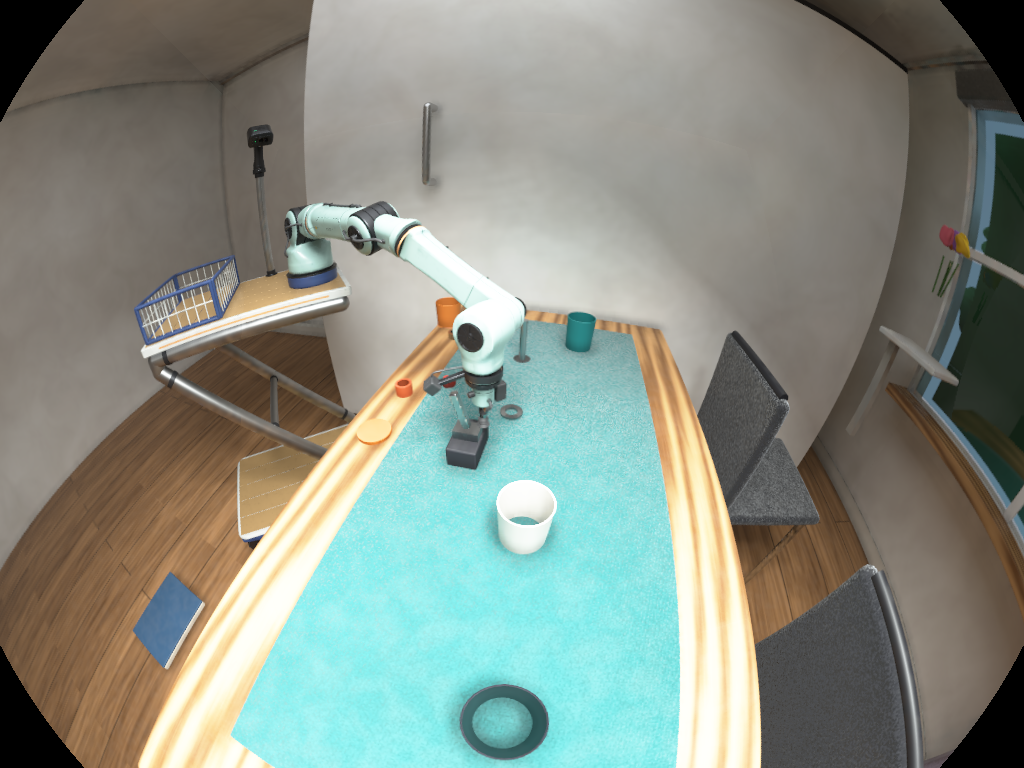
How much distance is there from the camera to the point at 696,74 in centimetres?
73.8

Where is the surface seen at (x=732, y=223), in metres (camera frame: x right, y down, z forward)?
(0.819, -0.596, 1.009)

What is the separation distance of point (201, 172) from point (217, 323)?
2933mm

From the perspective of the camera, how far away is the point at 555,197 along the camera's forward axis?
1116 millimetres

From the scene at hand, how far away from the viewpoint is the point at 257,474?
1.275m

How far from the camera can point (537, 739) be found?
218 millimetres

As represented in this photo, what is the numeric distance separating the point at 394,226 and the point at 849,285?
5.745ft

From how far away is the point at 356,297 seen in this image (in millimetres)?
1493

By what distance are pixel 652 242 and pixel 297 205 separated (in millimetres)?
2692

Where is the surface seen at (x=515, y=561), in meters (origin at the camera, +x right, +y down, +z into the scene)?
(0.005, 0.271, 0.482)

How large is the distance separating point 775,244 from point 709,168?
398 mm

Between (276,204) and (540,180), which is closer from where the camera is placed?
(540,180)

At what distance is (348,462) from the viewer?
0.638 m

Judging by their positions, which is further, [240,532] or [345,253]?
[345,253]

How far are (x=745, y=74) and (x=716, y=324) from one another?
1.031 m

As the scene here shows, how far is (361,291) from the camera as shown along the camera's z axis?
147.2cm

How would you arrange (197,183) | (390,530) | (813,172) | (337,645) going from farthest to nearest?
1. (197,183)
2. (813,172)
3. (390,530)
4. (337,645)

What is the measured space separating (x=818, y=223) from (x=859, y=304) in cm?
46.8

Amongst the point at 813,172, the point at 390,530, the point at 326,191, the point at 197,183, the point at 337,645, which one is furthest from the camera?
the point at 197,183

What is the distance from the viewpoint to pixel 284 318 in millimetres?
817

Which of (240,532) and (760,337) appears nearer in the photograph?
(240,532)

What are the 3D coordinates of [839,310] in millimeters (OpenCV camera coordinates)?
(1464, -328, 1031)

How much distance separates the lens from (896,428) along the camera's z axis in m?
1.008
